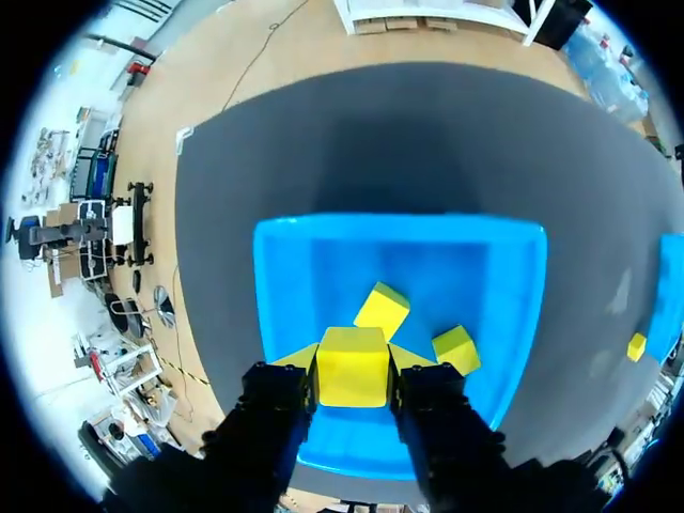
viewer distance to the held yellow cube at column 352, row 367:
92 millimeters
measured depth of the surface at column 377, row 271:
182 millimeters
the surface at column 204, row 168 ↔ the held yellow cube at column 352, row 367 distance:
263 millimeters
